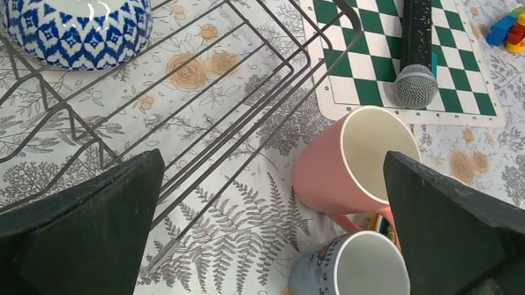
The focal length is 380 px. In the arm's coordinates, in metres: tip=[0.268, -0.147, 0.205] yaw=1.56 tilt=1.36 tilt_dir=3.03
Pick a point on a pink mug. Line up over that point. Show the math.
Pink mug: at (338, 170)
Spot straight below the gripper: (168, 232)
Gap right in the image ≈ 0.104 m
Gap up in the image ≈ 0.040 m
Image right, in the arm's axes = (cos(yaw), sin(yaw)) = (cos(1.56), sin(1.56)) = (0.011, 1.000)
Image up, in the arm's axes = (-sin(yaw), cos(yaw)) = (-1.000, 0.011)
Move = gap right × image right + gap up × image up = 0.104 × (0.011, 1.000) + 0.040 × (-1.000, 0.011) = (-0.039, 0.104) m
Target = tip + move = (0.268, -0.147) + (-0.039, 0.104) = (0.229, -0.043) m
Length of the move = √((-0.039)² + 0.104²) = 0.111 m
Lined up before moving (within 0.02 m)? 0.111 ≥ 0.02, so no
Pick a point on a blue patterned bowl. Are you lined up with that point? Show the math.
Blue patterned bowl: at (75, 14)
Spot straight below the gripper: (168, 232)
Gap right in the image ≈ -0.098 m
Gap up in the image ≈ 0.135 m
Image right, in the arm's axes = (cos(yaw), sin(yaw)) = (cos(1.56), sin(1.56)) = (0.011, 1.000)
Image up, in the arm's axes = (-sin(yaw), cos(yaw)) = (-1.000, 0.011)
Move = gap right × image right + gap up × image up = -0.098 × (0.011, 1.000) + 0.135 × (-1.000, 0.011) = (-0.136, -0.097) m
Target = tip + move = (0.268, -0.147) + (-0.136, -0.097) = (0.132, -0.244) m
Length of the move = √((-0.136)² + (-0.097)²) = 0.167 m
Lined up (within 0.02 m)? 0.167 ≥ 0.02, so no
